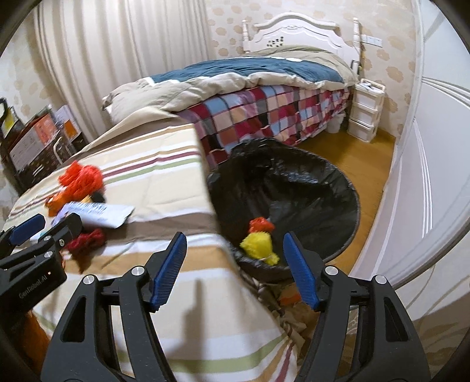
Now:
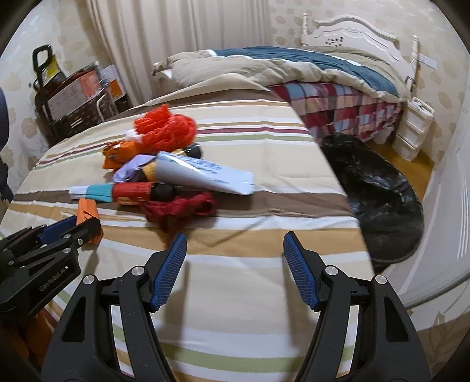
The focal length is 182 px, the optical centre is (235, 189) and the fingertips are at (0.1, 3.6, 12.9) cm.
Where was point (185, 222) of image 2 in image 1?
[86, 252]
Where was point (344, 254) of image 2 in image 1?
[192, 272]
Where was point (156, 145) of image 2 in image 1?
[74, 194]
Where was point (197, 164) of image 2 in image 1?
[90, 208]
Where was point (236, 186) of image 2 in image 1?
[113, 221]
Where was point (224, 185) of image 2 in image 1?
[103, 222]
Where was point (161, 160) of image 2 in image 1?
[69, 209]
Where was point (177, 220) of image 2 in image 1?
[79, 252]
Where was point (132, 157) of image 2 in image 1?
[62, 207]
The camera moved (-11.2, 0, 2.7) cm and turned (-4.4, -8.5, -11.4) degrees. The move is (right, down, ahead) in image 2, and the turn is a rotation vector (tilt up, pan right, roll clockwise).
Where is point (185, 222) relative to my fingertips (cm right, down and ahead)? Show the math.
In image 1: (86, 252)
Lens distortion: too large to triangulate
Depth ~ 15.0 cm
Right of the camera ~ -4.3 cm
Down from the camera ~ 2.8 cm
From the fingertips = (right, down, depth) - fingertips = (-4.3, 2.8, 15.0) - (0.1, 3.6, 12.9) = (-4.4, -0.8, 2.1) cm
Between the fingers? no
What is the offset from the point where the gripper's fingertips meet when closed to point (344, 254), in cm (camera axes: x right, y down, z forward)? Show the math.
In image 1: (192, 272)
Lens distortion: too large to triangulate
Depth ~ 11.7 cm
Right of the camera ~ 8.5 cm
Down from the camera ~ 5.1 cm
From the fingertips = (right, down, depth) - fingertips = (8.5, 5.1, 11.7) - (0.1, 3.6, 12.9) = (8.4, 1.5, -1.2) cm
Between the fingers? no
